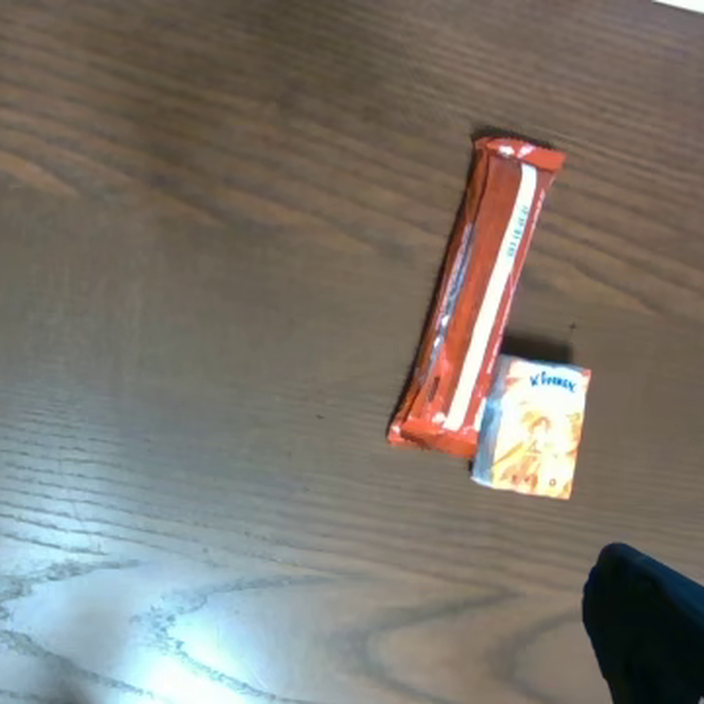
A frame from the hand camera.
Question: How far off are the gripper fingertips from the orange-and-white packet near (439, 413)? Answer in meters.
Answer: 0.268 m

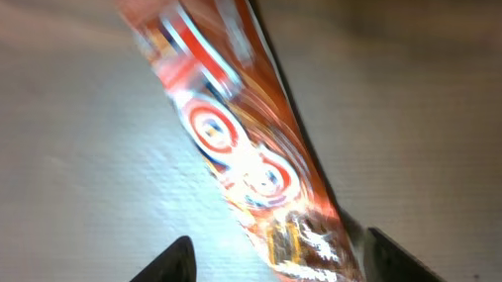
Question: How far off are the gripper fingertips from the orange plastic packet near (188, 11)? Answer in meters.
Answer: 0.092 m

